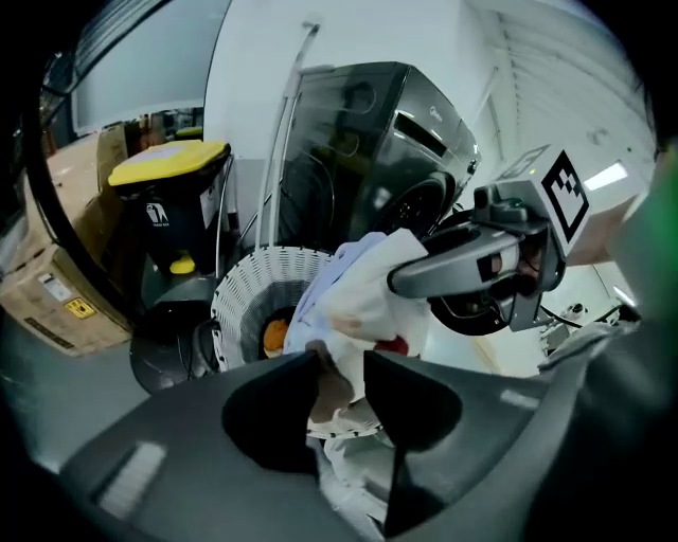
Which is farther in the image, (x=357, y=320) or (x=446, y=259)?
(x=357, y=320)

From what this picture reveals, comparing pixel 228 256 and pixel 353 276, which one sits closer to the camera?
pixel 353 276

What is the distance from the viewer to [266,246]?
2.893ft

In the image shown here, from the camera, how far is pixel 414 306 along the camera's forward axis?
0.141 metres

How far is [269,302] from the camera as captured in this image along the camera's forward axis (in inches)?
19.17

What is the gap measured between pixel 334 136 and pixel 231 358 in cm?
50.4

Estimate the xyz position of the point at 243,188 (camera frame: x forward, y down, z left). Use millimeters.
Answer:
(587, -375, 427)

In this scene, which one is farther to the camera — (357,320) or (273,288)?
(273,288)

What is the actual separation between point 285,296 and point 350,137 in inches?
18.96

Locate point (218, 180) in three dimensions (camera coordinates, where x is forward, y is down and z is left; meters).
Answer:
(0.544, -0.416, 0.538)

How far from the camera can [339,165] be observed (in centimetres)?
31.4

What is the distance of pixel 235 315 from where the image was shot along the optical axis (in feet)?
1.049

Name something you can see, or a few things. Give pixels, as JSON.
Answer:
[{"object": "yellow-lidded black bin", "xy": [170, 202]}]

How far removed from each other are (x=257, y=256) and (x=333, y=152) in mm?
304

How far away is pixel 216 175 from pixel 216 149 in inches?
4.16

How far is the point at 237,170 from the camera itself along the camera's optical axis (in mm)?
521

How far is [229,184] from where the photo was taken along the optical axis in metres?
0.647

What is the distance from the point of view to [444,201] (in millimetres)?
533
